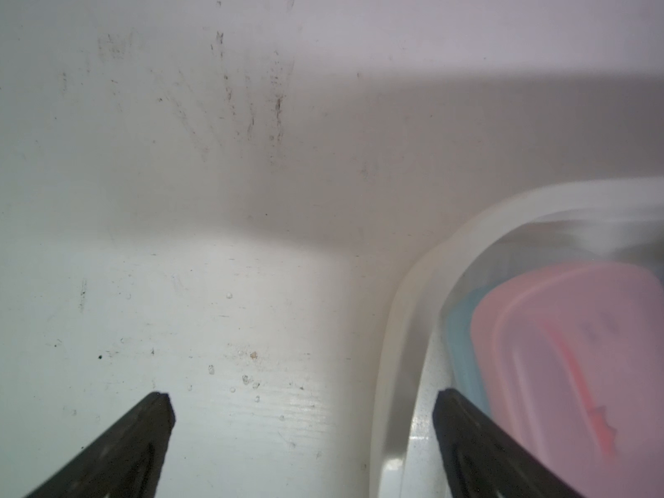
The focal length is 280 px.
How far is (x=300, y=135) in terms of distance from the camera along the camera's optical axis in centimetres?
16.2

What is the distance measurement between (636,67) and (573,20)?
0.152 feet

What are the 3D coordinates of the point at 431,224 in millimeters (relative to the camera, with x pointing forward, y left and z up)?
(173, -58, 14)

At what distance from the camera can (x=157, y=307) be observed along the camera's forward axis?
15.9 cm

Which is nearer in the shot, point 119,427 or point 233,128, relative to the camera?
point 119,427

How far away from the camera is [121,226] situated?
0.15 m

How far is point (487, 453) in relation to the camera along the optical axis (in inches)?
2.90

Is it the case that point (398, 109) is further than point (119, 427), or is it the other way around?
point (398, 109)

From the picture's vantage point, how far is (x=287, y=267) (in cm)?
16.6

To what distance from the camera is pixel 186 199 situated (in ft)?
0.52

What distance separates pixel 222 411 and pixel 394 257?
139mm

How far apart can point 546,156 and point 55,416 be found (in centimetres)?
33.3

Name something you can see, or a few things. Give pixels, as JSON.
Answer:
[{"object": "pink case", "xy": [580, 345]}]

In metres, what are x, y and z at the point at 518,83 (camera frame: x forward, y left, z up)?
(0.174, -0.108, 0.091)

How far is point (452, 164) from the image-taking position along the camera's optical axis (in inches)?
6.79

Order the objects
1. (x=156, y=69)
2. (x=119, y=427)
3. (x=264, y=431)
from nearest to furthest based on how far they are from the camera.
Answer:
(x=119, y=427), (x=156, y=69), (x=264, y=431)

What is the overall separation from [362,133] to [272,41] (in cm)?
7.2

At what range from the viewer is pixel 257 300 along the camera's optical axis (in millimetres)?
166
